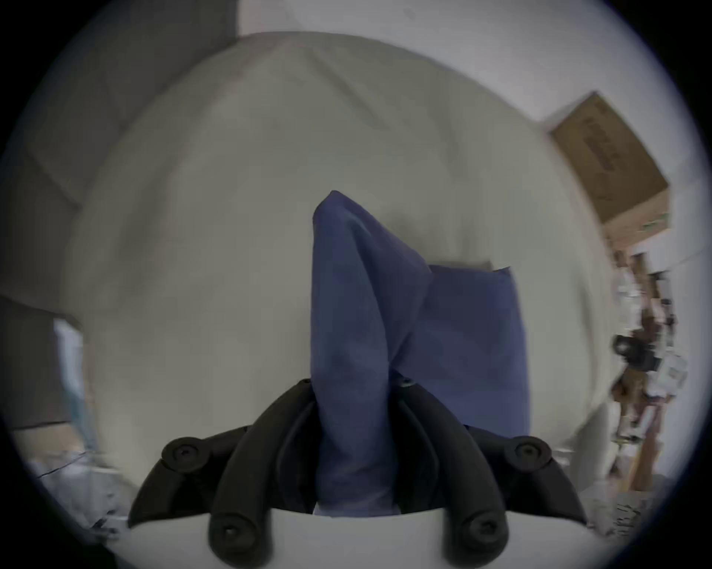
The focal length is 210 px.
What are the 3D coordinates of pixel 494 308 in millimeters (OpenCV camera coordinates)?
(130, 21, 170)

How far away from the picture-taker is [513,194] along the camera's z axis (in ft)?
0.750

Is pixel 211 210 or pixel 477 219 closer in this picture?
pixel 211 210

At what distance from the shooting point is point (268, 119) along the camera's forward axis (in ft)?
0.612

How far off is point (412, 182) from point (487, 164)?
15.7cm

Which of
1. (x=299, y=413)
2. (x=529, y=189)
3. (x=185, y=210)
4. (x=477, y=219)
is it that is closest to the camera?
(x=299, y=413)

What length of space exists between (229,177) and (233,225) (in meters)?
0.056

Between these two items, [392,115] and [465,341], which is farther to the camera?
[392,115]

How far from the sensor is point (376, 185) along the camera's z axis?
18.5 centimetres

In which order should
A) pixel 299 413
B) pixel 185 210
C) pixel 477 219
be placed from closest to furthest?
pixel 299 413 < pixel 185 210 < pixel 477 219

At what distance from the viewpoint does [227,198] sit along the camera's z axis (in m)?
0.159

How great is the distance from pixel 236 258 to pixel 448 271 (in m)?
0.182

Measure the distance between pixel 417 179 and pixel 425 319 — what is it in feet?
0.467

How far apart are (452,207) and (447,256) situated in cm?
6.0

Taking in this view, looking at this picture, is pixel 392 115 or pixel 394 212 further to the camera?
pixel 392 115

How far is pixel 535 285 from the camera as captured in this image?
0.194 metres

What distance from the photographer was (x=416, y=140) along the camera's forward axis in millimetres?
215

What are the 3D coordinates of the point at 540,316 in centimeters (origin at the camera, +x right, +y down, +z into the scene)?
(21.7, 3.6, 18.5)

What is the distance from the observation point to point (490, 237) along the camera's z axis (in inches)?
7.72

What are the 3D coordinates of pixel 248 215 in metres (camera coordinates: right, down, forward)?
(-0.093, -0.061, 0.159)

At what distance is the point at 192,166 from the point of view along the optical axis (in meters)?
0.158

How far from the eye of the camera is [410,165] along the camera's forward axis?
7.88 inches

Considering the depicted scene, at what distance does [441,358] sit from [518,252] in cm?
16.4
